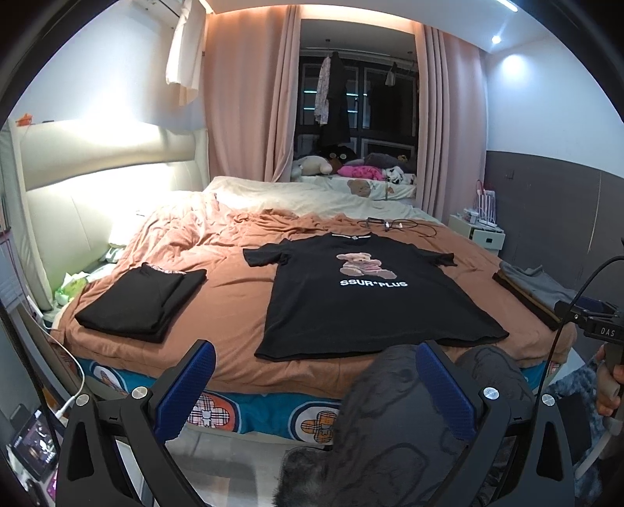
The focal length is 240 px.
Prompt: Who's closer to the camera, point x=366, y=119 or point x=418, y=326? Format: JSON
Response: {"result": "point x=418, y=326"}

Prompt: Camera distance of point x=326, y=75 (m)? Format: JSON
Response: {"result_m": 1.61}

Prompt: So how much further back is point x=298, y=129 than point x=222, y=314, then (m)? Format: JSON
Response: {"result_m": 1.65}

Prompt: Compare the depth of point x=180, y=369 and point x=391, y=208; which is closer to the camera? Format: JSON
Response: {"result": "point x=180, y=369"}

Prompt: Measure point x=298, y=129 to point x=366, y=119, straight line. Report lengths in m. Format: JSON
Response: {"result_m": 0.86}

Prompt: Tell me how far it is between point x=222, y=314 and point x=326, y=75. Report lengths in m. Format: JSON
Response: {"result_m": 2.13}

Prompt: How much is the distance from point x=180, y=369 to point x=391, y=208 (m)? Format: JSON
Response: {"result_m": 1.66}

